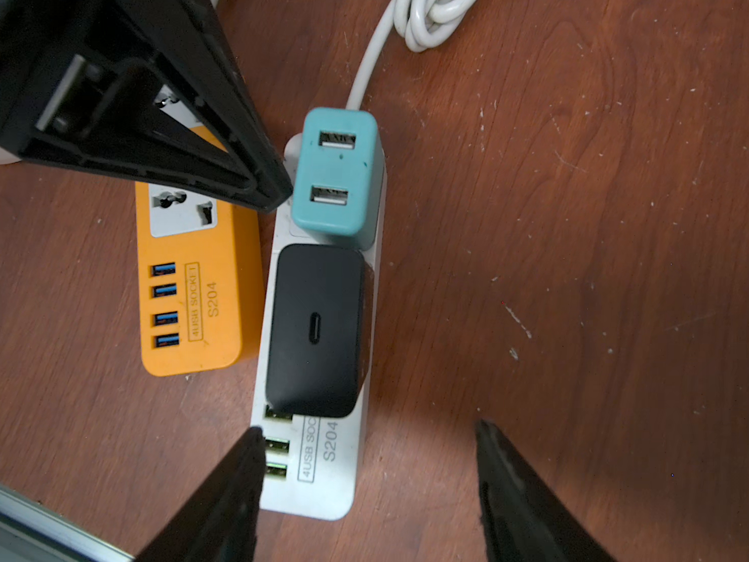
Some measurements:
If I want to set a napkin beside the teal USB charger at (341,155) on the side away from the orange USB socket strip at (199,259), which side of the teal USB charger at (341,155) is that in the image, left or right?
1. left
2. right
Answer: 2
From the camera's angle, does the teal USB charger at (341,155) head right if it's pushed away from the orange USB socket strip at (199,259)?
1. yes
2. no
Answer: 1
